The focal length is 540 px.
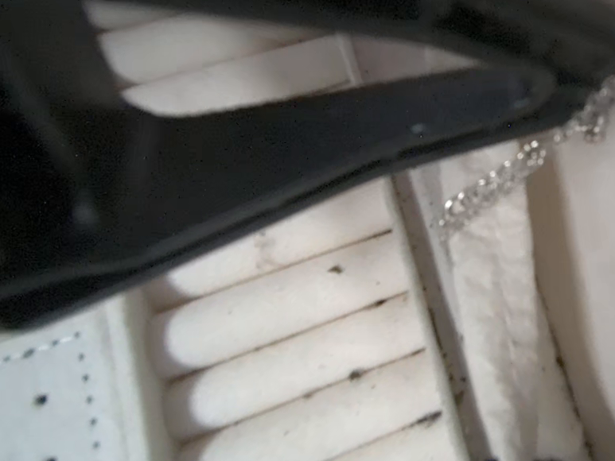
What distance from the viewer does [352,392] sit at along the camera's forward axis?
0.183 m

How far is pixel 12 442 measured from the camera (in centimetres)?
20.1

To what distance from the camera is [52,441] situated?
0.642ft

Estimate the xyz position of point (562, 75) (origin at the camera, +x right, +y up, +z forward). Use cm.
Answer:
(3.3, 1.9, 6.4)

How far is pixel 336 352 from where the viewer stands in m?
0.187

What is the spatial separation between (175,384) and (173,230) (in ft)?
0.424

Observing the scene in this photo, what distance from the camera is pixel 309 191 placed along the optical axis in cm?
7.5

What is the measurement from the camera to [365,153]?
74 mm

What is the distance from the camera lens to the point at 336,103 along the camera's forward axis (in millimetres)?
74

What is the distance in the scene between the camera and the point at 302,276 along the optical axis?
7.77 inches

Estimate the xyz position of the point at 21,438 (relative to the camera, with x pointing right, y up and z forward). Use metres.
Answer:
(-0.076, -0.054, 0.200)

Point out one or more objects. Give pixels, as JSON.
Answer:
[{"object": "ring rolls", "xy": [297, 318]}]

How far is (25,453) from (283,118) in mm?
159

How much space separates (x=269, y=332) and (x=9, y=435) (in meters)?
0.074
